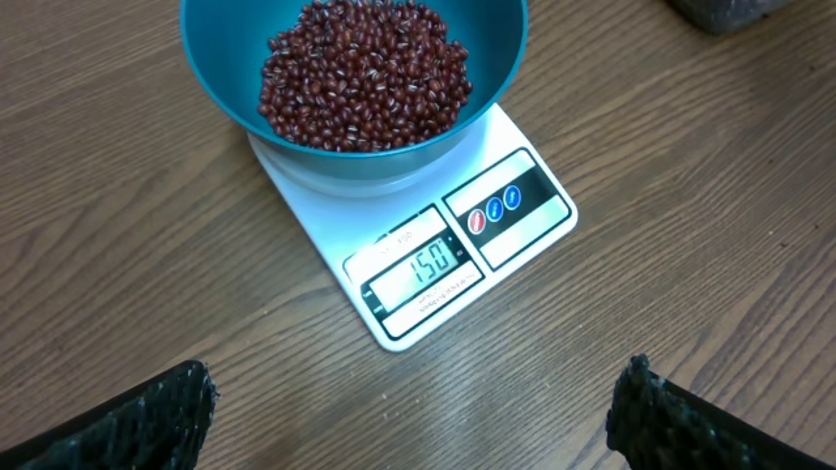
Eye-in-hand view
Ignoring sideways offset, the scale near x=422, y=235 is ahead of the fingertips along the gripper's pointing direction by sixteen centimetres.
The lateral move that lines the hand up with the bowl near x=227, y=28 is ten centimetres left.
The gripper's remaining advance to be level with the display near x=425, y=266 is fifteen centimetres.
